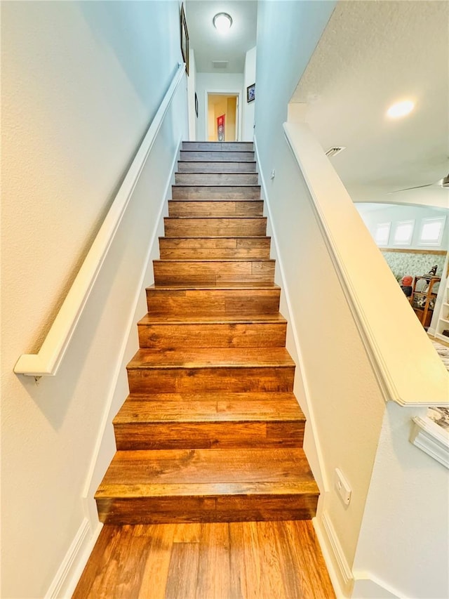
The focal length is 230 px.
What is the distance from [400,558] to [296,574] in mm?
377

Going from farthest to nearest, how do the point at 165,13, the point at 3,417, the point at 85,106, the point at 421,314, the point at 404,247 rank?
the point at 404,247
the point at 421,314
the point at 165,13
the point at 85,106
the point at 3,417

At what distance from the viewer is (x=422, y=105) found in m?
1.44

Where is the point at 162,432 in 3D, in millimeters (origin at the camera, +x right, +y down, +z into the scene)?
(-313, 668, 1165)

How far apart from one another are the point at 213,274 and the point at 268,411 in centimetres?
111

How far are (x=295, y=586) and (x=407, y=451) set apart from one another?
69 cm

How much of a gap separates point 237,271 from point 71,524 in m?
1.65

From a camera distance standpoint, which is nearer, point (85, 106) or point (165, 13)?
point (85, 106)

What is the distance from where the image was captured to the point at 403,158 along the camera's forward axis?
229 centimetres

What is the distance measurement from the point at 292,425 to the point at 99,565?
945 millimetres

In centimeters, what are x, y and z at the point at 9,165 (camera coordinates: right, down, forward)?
(-57, -35, 61)

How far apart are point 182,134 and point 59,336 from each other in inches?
148

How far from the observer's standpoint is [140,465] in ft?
3.67

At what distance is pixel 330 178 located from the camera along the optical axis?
1112mm

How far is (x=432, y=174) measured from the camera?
273 cm

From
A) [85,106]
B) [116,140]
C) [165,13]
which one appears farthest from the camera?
[165,13]

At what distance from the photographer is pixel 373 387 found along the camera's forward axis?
0.69 meters

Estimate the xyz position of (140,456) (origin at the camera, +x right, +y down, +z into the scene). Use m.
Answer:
(-0.42, 0.78, 1.16)

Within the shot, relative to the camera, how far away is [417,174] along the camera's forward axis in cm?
275

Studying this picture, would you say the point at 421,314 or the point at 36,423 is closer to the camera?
the point at 36,423

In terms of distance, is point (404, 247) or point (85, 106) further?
point (404, 247)

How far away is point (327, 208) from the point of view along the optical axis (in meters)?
0.99

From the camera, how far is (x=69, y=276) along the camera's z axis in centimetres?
83
